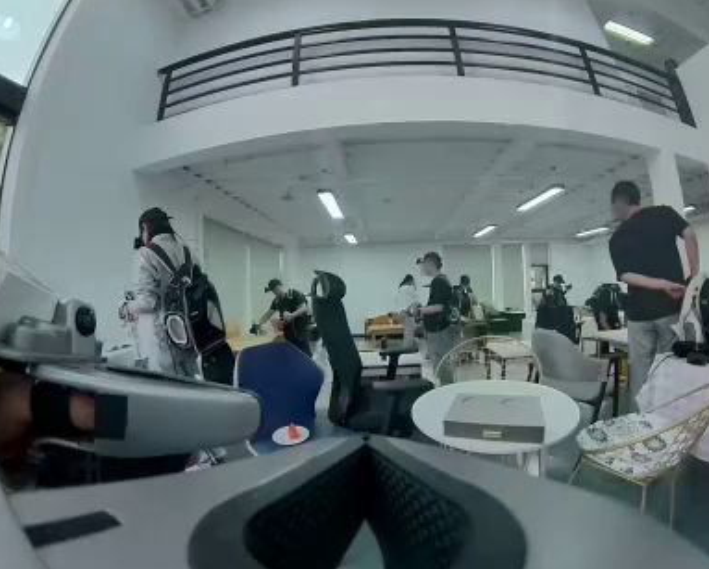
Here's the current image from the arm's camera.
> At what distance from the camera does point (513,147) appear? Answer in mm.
approximately 2568 mm
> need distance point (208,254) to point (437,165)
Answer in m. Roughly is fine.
approximately 3.33 m
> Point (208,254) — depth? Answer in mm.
approximately 3720 mm
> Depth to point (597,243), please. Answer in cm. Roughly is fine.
approximately 482 cm
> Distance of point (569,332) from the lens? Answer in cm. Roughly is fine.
approximately 309 cm
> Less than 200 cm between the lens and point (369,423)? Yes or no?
yes
